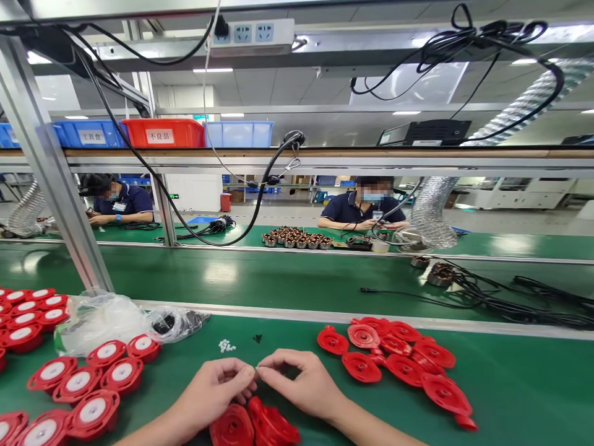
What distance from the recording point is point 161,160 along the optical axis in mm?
343

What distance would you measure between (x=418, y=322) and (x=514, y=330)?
0.684ft

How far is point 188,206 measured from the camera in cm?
376.6

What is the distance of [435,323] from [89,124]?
99.3 cm

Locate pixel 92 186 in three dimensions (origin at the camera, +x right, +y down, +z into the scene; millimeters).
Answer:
(-1222, -302, 917)

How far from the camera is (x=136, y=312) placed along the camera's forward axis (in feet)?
1.230

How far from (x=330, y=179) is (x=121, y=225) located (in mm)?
5972

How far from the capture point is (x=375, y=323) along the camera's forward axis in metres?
0.534

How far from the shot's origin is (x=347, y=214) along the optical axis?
151.4 cm

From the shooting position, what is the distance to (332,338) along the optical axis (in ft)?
1.490

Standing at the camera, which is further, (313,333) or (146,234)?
(146,234)

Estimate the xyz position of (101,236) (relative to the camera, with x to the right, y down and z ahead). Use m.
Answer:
(-1.242, 0.118, 0.979)

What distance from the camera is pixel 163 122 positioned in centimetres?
30.2

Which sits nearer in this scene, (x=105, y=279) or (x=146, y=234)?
(x=105, y=279)

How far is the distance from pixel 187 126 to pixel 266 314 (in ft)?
1.896

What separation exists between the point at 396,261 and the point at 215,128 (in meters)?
1.019

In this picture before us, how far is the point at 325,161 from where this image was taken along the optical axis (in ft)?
1.284

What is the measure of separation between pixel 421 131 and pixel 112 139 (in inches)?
26.87

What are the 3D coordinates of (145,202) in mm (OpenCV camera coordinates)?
(-1052, -196, 1166)

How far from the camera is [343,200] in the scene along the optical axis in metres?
1.499
